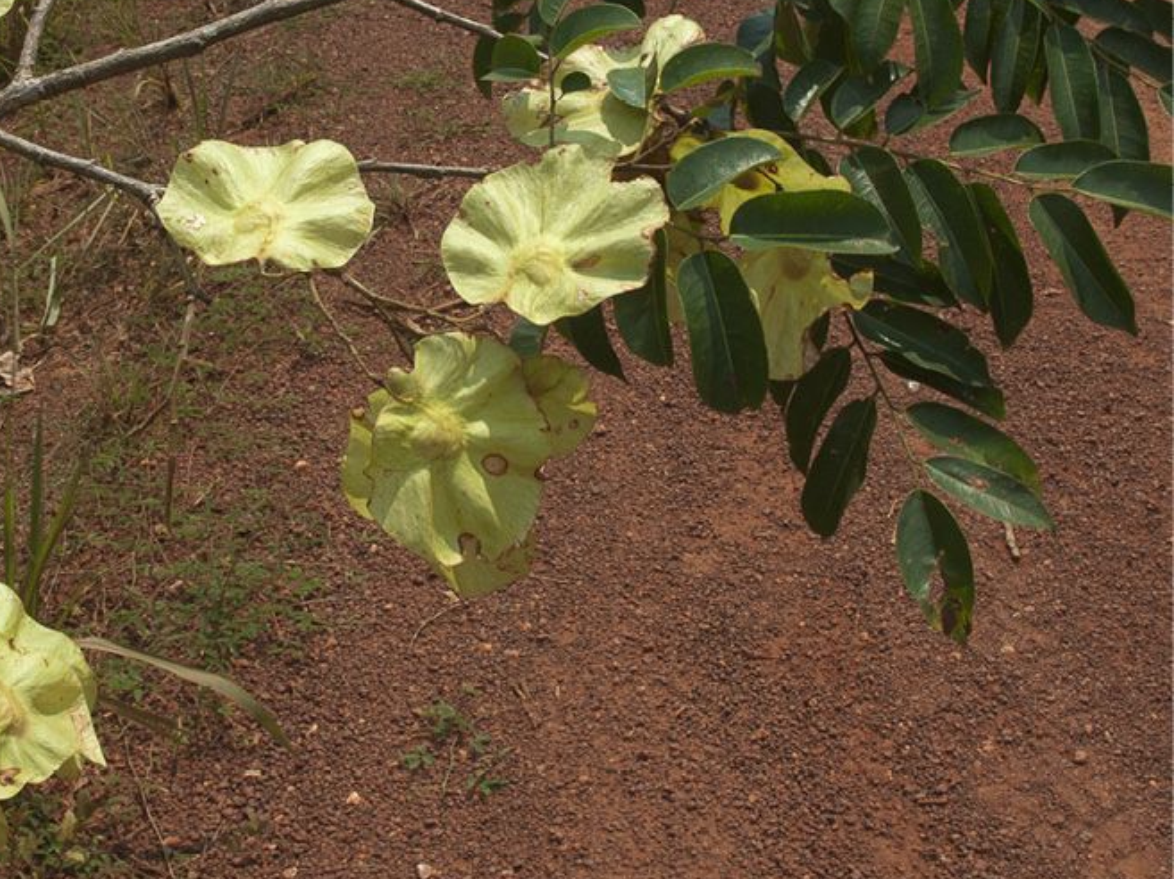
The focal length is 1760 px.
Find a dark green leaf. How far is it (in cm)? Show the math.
Location: (812, 222)
Edge pixels: (731, 218), (888, 227)
Span in pixels = √((888 - 731)² + (227 - 218)²) = 157 px
True span ≈ 4.7 cm
Depth = focal length · true span / span in pixels = 1760 · 4.7 / 157 = 52.7 cm
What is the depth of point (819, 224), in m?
0.526
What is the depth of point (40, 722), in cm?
53.4
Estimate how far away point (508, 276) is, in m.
0.525
